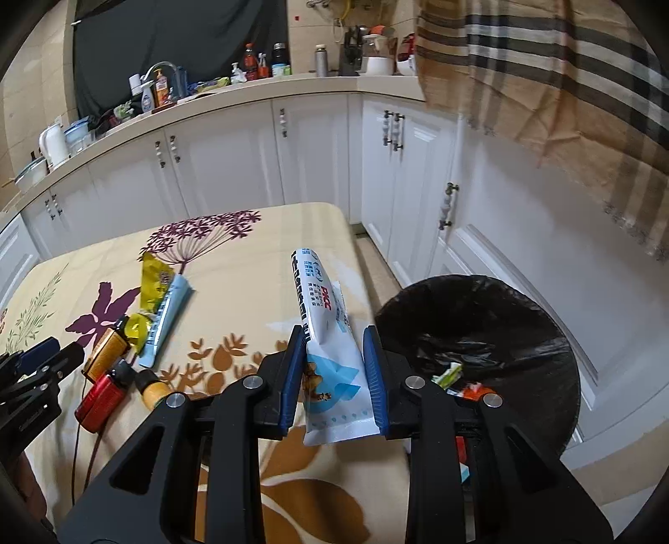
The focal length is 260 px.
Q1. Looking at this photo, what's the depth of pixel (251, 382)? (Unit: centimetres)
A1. 7.6

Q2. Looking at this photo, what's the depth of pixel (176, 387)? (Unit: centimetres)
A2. 14.1

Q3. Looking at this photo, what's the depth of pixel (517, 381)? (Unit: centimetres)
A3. 24.6

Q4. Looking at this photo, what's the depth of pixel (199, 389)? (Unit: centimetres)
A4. 14.1

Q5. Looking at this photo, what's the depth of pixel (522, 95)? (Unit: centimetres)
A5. 20.7

